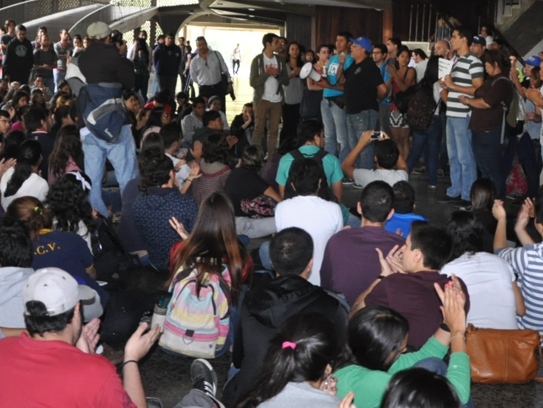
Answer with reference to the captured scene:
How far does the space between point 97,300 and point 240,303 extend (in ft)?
3.06

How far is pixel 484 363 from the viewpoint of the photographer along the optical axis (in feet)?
18.2

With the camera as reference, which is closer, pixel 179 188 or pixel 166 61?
pixel 179 188

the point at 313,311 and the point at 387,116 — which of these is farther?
the point at 387,116

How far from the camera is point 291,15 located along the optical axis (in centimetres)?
3183

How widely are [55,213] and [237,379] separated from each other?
2.25 meters

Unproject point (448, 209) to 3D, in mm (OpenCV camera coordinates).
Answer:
(1987, 57, 10826)

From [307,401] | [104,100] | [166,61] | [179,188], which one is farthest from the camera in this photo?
[166,61]

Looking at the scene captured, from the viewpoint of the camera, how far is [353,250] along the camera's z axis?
18.3 ft

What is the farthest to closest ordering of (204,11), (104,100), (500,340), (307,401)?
(204,11) → (104,100) → (500,340) → (307,401)

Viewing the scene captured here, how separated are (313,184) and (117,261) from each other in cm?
153

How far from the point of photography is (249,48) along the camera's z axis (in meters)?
54.1

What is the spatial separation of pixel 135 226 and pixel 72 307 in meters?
3.19

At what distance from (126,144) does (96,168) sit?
0.39m

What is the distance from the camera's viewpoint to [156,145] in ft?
24.9

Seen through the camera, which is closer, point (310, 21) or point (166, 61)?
point (166, 61)

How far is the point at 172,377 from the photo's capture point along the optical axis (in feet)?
18.9

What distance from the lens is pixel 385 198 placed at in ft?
18.7

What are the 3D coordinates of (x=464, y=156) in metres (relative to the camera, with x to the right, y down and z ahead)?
(2.15, -0.53, 10.75)

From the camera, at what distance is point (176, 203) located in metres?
6.81

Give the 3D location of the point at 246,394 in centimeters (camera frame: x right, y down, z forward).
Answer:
(-8, 65, 339)

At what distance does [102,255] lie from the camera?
23.3 ft

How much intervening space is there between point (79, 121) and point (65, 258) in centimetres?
541
